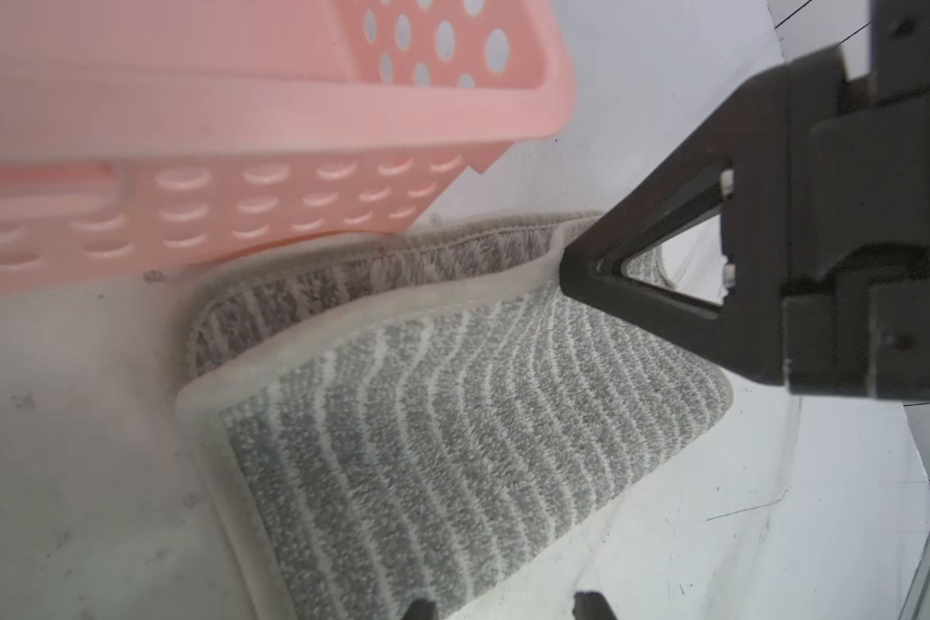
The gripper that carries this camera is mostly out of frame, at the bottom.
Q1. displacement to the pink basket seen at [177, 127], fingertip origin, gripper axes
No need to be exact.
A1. 4 cm left, then 9 cm up, then 1 cm forward

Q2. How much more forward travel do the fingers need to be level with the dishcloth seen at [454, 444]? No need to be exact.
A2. ~6 cm

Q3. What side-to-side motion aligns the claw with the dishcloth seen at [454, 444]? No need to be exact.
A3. 1 cm left

